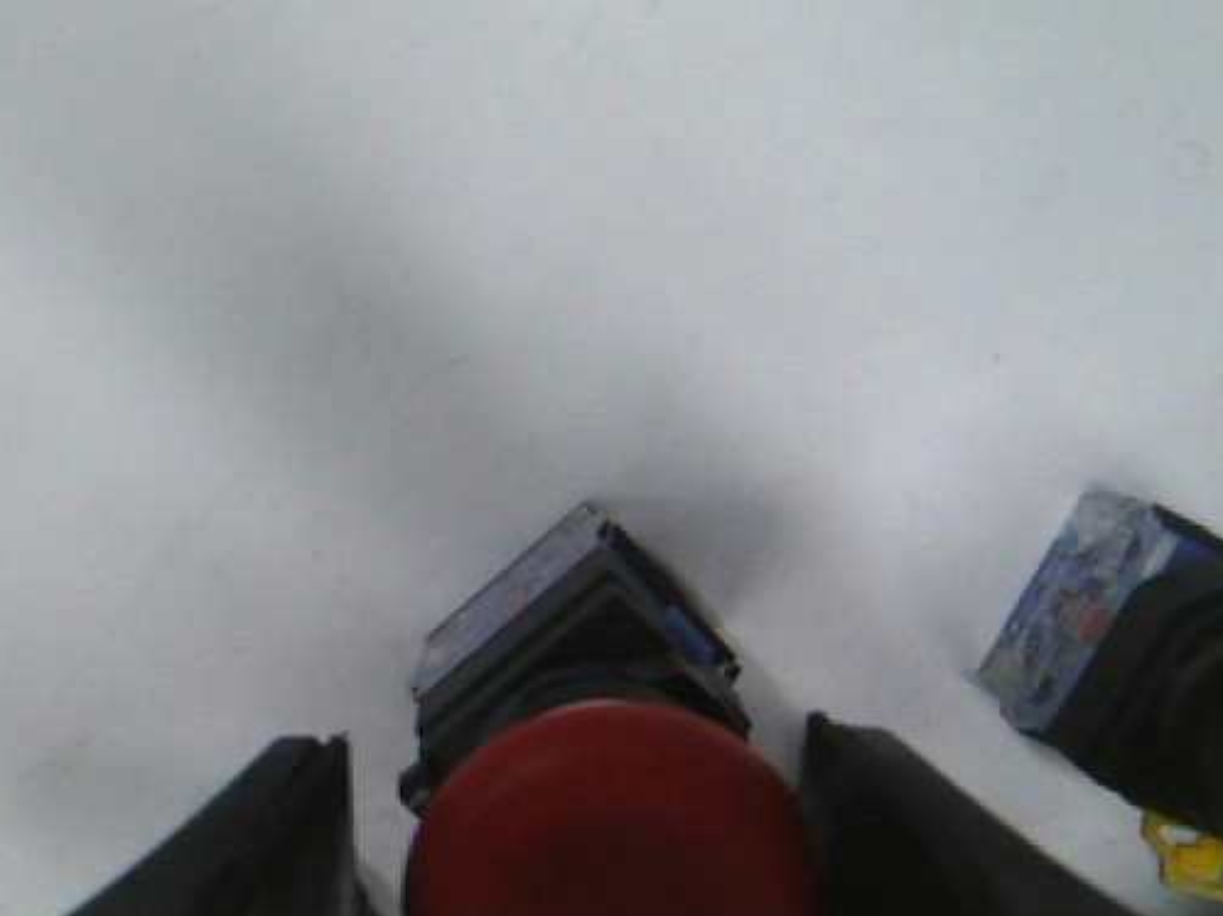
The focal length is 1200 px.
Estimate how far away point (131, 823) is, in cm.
18.7
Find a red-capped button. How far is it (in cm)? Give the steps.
Location: (607, 882)
Edges: (406, 893), (811, 893)
Apparent size = 811 - 406 = 405 px
Real size ≈ 3.7 cm
Depth = focal length · real size / apparent size = 1200 · 3.7 / 405 = 11.0 cm
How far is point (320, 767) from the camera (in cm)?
11.3
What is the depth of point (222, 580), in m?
0.178
